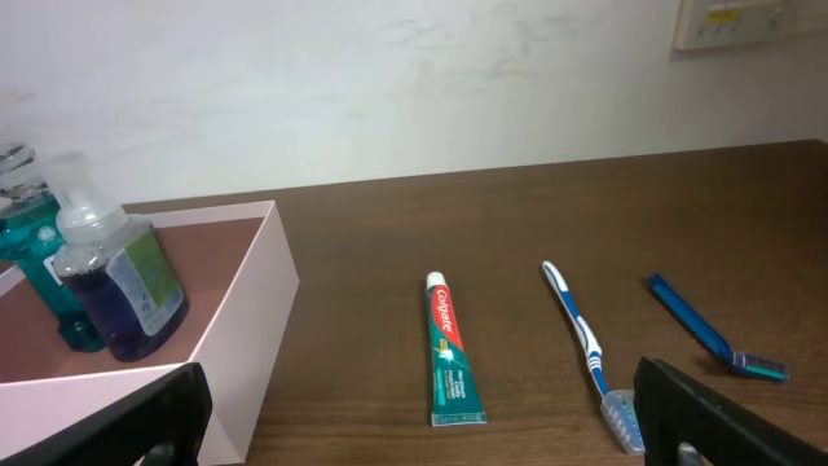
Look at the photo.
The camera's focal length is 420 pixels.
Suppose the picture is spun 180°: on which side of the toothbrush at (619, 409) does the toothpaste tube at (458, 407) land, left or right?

right

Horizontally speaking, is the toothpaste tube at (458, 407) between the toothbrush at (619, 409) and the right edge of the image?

no

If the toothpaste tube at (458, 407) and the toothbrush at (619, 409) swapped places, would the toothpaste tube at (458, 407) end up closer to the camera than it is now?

yes

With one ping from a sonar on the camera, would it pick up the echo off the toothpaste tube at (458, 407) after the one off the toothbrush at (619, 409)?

yes

